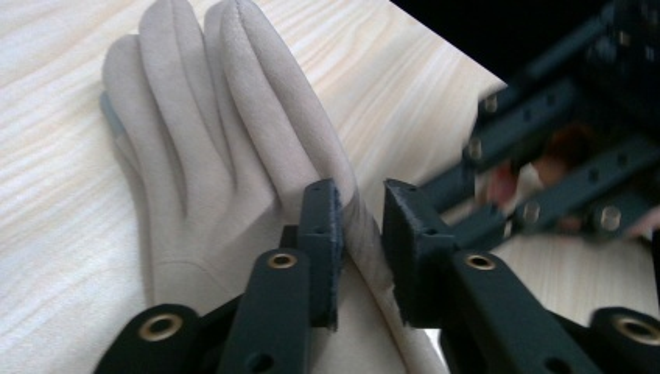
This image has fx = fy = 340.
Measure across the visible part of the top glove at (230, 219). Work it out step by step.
True span ≈ 7.5 cm
Opposite edges: (150, 257), (351, 164)
Span in the image = √((351 − 150)² + (257 − 164)²) = 221 px
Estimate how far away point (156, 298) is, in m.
0.101
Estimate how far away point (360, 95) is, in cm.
22.3
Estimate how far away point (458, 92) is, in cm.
26.6
